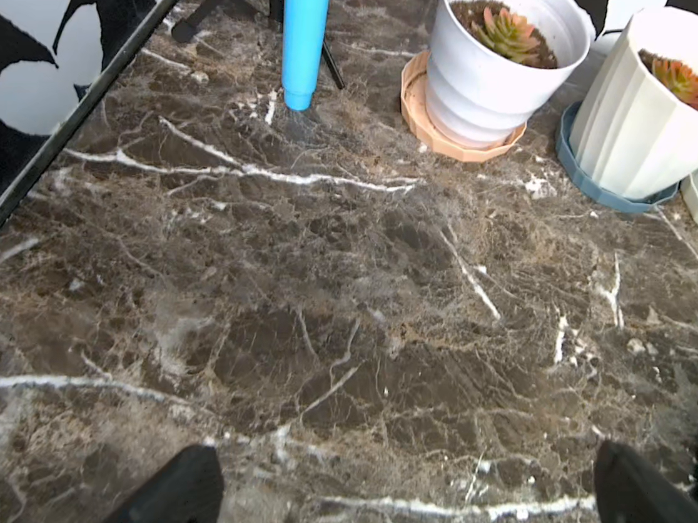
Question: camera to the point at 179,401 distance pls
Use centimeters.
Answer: about 29.2 centimeters

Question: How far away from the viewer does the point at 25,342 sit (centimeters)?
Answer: about 29.9 centimeters

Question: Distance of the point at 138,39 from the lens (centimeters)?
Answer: about 46.8 centimeters

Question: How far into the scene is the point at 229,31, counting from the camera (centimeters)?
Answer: about 43.0 centimeters

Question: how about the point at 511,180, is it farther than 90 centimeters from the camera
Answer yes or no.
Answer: no

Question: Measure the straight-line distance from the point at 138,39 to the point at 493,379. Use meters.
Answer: about 0.477 meters

